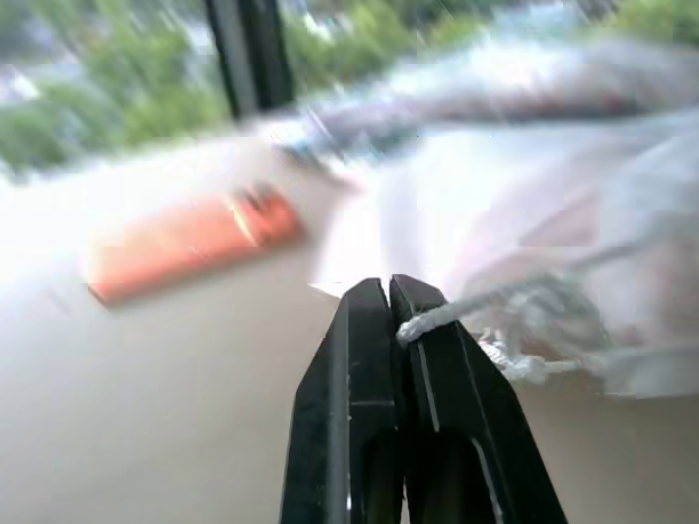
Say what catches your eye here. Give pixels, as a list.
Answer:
- white drawstring cord (482, 303)

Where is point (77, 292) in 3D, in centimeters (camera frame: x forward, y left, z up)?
(25.7, 15.8, -1.8)

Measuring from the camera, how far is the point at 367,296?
82 millimetres

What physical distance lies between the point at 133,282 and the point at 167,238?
4.0cm

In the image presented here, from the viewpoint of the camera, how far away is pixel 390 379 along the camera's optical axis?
6.2 cm

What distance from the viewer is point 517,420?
0.060m

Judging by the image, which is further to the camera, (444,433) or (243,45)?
(243,45)

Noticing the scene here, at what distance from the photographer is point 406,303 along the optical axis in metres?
0.075

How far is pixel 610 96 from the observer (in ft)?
1.169

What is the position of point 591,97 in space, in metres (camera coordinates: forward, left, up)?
(0.358, -0.192, 0.131)

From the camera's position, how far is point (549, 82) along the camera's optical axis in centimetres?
36.0

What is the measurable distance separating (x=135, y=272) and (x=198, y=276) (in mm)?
41

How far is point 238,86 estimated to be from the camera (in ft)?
2.560

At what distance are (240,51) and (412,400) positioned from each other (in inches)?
32.11

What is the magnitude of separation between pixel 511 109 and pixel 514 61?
52 mm

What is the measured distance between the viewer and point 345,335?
71mm
